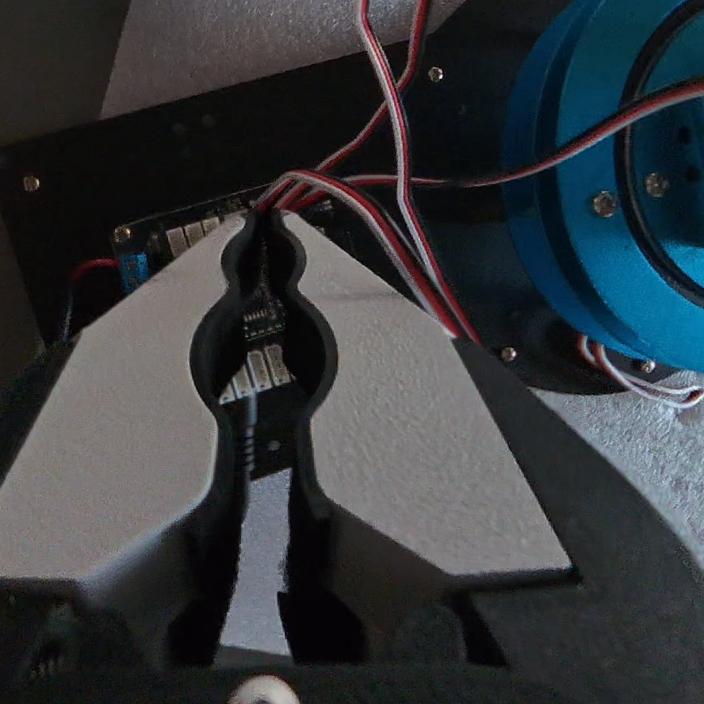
distant one of the spot at pixel [465, 251], the spot at pixel [132, 227]: spot at pixel [465, 251]
depth of the spot at pixel [144, 415] (inches): 3.2
the spot at pixel [298, 158] distance from lens (inches): 8.3
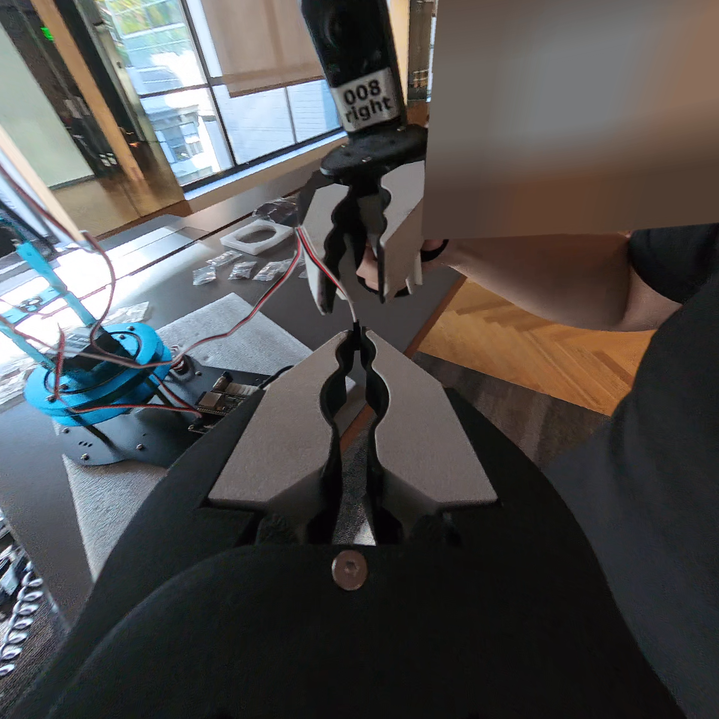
distant one of the grey felt mat at [241, 342], the circuit board at [225, 400]: grey felt mat
depth of the spot at pixel [113, 462] (inches): 12.0
the black baseplate at [117, 443] distance from lens (inches): 12.6
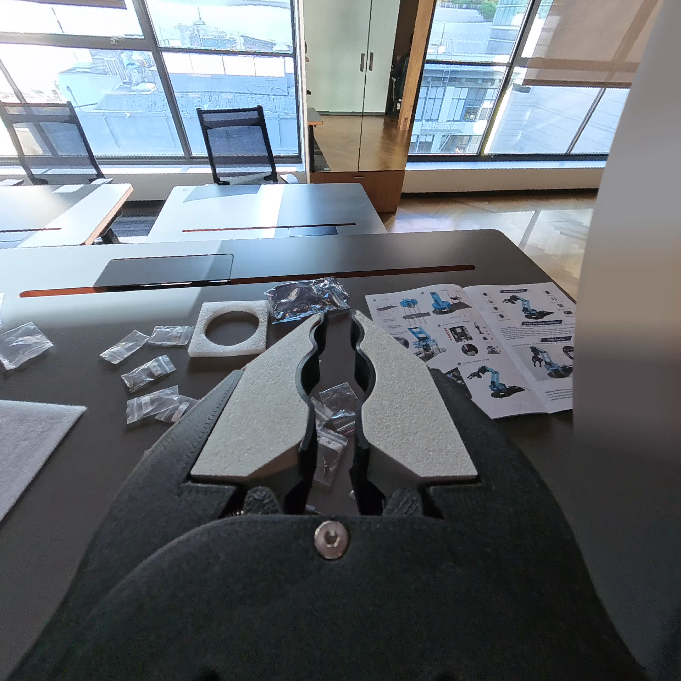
distant one of the spot at pixel [225, 559], the crumpled dark foil bag at [307, 299]: crumpled dark foil bag at [307, 299]
depth of the grey foam sheet at [29, 435] (inches): 13.8
the open instruction booklet at [475, 342] distance from lens (inches): 18.9
